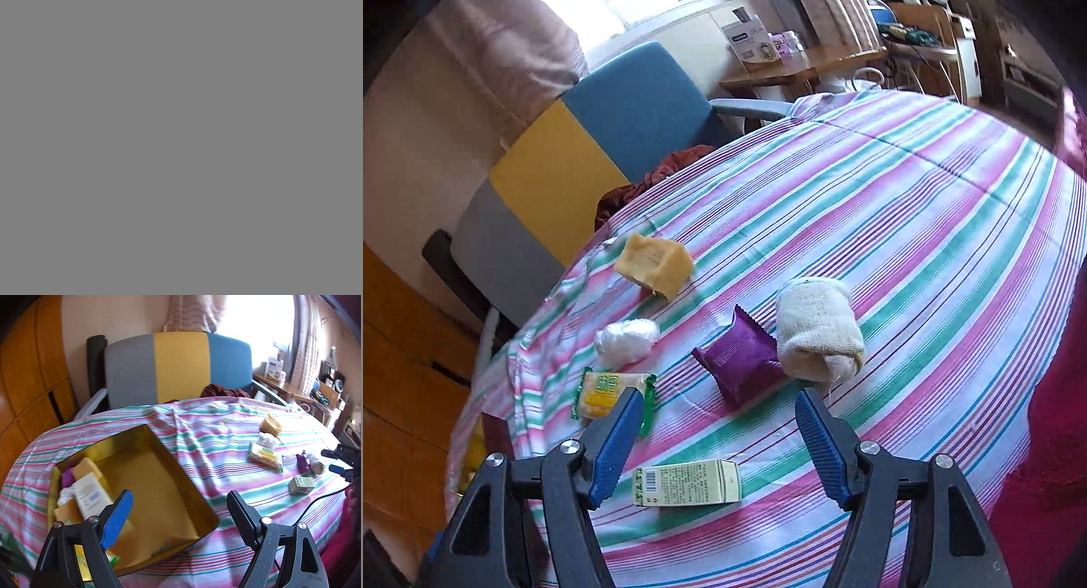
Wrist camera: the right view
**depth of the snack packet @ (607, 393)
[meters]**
0.247 meters

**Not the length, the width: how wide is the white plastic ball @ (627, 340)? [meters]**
0.042 meters

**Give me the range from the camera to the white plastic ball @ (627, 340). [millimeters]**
260 millimeters

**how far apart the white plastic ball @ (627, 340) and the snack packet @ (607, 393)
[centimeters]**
5.7 centimeters

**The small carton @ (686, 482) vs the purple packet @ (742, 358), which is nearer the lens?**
the small carton

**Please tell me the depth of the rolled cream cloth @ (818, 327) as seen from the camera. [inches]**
6.3 inches

